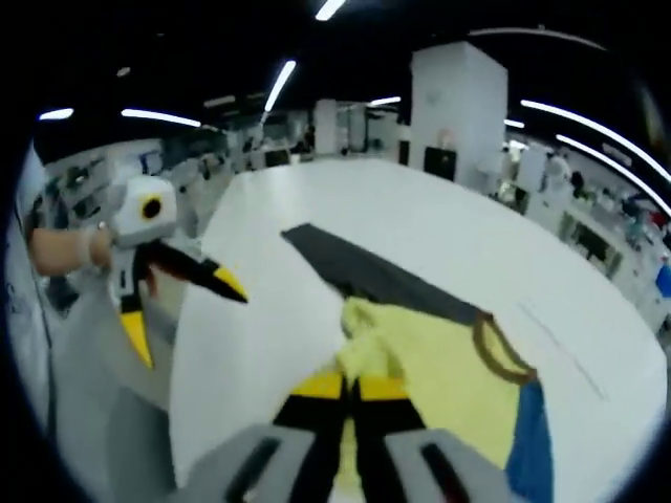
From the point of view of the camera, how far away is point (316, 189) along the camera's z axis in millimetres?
867

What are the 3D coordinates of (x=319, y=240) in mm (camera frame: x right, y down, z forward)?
(-59, -67, 495)

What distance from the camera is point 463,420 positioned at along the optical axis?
0.172 m

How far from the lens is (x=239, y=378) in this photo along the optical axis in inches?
8.87

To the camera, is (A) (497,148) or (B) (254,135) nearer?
(A) (497,148)

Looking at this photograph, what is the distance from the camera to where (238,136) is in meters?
4.747

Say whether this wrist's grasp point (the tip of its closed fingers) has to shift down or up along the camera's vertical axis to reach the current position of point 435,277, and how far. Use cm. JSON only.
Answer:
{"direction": "up", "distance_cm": 4.2}

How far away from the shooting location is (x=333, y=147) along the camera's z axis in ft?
17.446

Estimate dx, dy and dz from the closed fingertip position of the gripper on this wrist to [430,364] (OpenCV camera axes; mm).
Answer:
(94, 61, 112)

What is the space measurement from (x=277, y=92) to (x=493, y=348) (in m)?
6.083

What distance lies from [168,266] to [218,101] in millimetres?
6199

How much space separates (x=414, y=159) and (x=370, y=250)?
285.0 centimetres

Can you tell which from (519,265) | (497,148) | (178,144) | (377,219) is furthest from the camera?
(178,144)

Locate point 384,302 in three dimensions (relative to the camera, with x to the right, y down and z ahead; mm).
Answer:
(60, 50, 332)

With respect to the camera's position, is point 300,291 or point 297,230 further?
point 297,230

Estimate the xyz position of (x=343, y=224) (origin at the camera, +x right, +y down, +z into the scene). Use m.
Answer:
(-0.005, -0.119, 0.570)

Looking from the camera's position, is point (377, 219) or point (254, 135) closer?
point (377, 219)

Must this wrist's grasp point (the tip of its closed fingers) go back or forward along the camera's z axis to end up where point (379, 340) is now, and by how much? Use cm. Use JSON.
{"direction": "forward", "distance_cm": 12.7}

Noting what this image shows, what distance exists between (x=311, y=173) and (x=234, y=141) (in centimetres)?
552.5

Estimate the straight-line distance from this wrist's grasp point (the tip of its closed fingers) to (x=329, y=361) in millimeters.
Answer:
142

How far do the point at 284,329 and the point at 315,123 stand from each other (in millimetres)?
6181

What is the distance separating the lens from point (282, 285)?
14.58 inches

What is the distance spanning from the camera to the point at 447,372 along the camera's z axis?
0.747 feet

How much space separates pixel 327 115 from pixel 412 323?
626.3 cm

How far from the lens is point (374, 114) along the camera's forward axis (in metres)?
4.779

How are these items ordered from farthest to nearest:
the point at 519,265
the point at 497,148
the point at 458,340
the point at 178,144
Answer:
the point at 178,144, the point at 497,148, the point at 519,265, the point at 458,340

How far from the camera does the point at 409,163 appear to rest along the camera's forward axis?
110.77 inches
